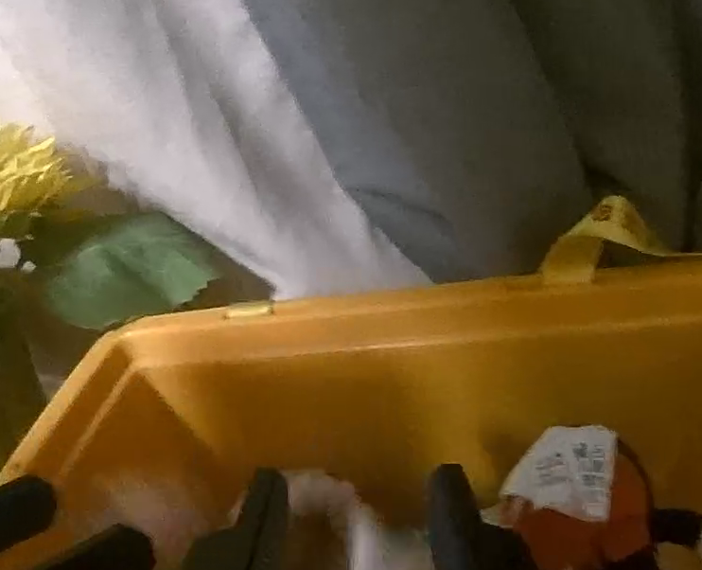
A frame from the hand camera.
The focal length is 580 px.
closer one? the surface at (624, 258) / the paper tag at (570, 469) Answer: The paper tag at (570, 469)
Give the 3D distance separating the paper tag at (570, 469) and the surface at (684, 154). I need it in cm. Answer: 15.9 cm
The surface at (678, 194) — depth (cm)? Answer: 22.6 cm
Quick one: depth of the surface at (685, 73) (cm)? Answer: 19.7 cm
